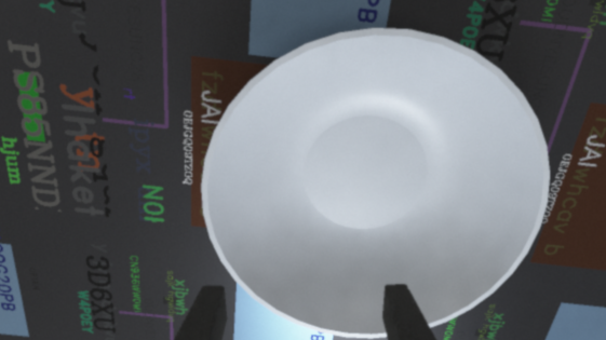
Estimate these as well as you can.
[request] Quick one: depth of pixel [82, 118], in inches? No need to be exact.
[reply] 10
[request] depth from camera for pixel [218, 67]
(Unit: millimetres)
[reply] 234
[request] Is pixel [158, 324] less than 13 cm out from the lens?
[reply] no
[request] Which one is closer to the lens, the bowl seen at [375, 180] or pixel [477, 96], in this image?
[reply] pixel [477, 96]
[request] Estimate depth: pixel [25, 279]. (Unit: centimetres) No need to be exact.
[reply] 30
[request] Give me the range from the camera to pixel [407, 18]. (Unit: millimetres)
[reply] 219
